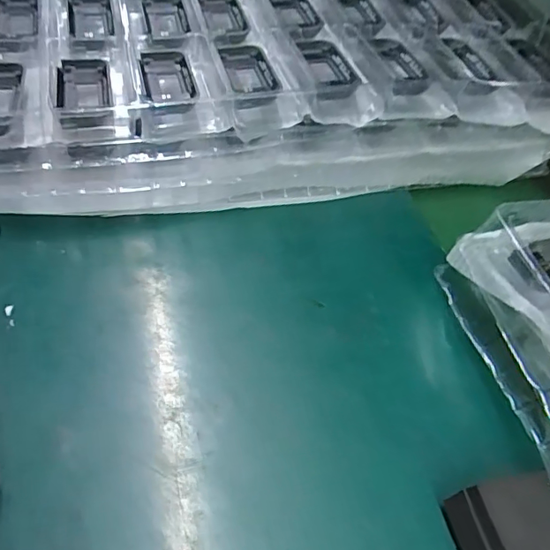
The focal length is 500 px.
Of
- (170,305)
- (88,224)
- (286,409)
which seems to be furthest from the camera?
(88,224)

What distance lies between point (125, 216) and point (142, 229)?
16 millimetres

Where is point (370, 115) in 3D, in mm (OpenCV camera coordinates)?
(70, -119, 397)

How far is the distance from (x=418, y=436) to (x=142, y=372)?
0.171 metres

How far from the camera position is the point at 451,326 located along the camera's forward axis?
36.7 centimetres

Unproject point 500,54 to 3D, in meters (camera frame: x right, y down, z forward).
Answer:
(0.196, -0.193, 0.485)

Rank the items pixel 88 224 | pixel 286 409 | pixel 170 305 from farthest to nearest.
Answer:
1. pixel 88 224
2. pixel 170 305
3. pixel 286 409

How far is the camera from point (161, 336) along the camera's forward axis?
31.5cm

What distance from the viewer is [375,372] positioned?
1.063ft

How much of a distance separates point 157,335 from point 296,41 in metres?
0.274

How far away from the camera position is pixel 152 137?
35.5 cm

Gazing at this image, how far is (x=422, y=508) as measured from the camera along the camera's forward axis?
0.888 ft

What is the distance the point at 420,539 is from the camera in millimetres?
260

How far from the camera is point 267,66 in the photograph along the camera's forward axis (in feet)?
1.282

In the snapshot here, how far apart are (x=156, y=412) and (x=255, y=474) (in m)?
0.067

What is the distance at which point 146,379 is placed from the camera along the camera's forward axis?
294 mm

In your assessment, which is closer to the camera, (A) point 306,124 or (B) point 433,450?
(B) point 433,450

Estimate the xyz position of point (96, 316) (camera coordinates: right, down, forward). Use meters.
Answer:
(-0.120, 0.028, 0.320)

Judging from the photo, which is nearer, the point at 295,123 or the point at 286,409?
the point at 286,409

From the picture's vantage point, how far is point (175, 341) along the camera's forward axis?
0.315 meters

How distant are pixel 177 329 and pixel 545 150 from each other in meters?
0.352

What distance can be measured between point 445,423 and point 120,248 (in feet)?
0.832

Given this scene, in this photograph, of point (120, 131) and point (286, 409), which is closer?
point (286, 409)
